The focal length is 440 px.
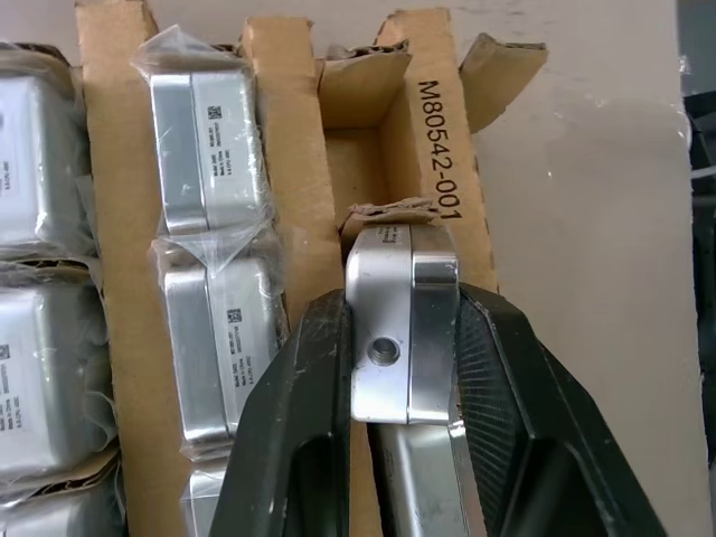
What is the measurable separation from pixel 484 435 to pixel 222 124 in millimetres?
87

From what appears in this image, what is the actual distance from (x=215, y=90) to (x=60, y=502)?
9.2 centimetres

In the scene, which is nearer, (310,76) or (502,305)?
(502,305)

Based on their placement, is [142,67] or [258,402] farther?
[142,67]

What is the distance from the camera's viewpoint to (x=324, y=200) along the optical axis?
0.372ft

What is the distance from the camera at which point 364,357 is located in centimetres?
9.1

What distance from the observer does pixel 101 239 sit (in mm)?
102

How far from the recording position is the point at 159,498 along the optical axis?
0.10 metres

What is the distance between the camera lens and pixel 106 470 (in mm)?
92

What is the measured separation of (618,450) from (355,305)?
5.1cm

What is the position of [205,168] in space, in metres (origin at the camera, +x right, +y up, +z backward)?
(-0.035, 0.024, -0.101)

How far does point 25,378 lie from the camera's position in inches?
3.30

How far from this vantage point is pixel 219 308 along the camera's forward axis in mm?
96

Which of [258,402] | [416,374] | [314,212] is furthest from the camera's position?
[314,212]

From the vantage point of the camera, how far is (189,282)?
0.10 meters

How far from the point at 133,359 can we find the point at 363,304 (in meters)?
0.05

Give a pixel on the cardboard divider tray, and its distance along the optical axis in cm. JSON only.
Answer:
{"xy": [443, 145], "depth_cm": 12.4}

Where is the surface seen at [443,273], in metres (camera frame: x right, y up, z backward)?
(0.017, 0.000, -0.089)
